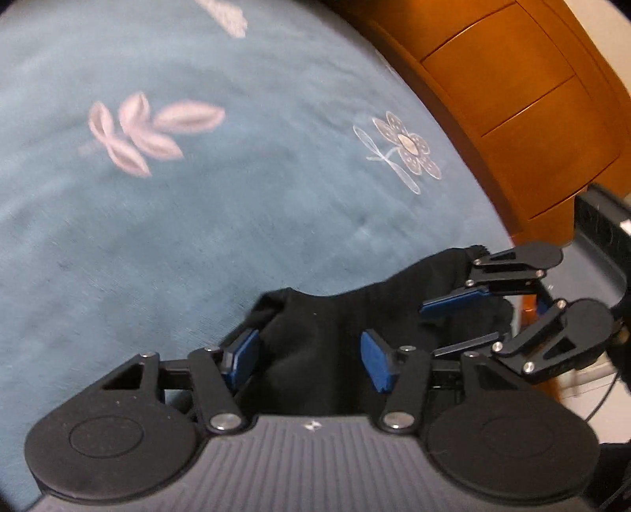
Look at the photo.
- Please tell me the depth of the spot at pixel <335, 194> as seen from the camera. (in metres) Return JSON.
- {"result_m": 0.247}
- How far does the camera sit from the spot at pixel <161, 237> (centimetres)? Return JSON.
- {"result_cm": 14.3}
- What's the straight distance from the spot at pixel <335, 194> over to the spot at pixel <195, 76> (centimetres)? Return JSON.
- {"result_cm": 16.6}
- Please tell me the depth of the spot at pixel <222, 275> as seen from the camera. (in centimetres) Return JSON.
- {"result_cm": 15.8}
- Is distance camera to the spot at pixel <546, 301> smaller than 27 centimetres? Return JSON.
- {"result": true}
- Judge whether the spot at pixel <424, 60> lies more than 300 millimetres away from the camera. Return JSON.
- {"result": true}
